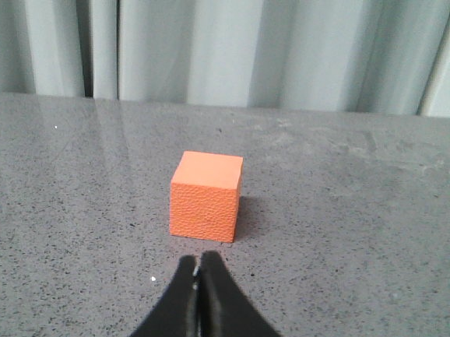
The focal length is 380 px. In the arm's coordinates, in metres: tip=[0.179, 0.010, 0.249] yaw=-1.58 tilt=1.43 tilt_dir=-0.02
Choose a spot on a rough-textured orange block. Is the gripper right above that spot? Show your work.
Rough-textured orange block: pixel (205, 192)
Spot straight below the gripper: below the image
Error right in the image ≈ 0.003 m
Error up in the image ≈ 0.200 m
Image right, in the arm's axes = (cos(yaw), sin(yaw)) = (cos(-1.58), sin(-1.58)) = (-0.009, -1.000)
Image up, in the arm's axes = (-sin(yaw), cos(yaw)) = (1.000, -0.009)
Move = error right × image right + error up × image up = 0.003 × (-0.009, -1.000) + 0.200 × (1.000, -0.009) = (0.200, -0.005) m
Goal = tip + move = (0.179, 0.010) + (0.200, -0.005) = (0.379, 0.005) m
Distance to move = √(0.200² + (-0.005)²) = 0.200 m
Lined up (within 0.02 m)? 0.200 ≥ 0.02, so no
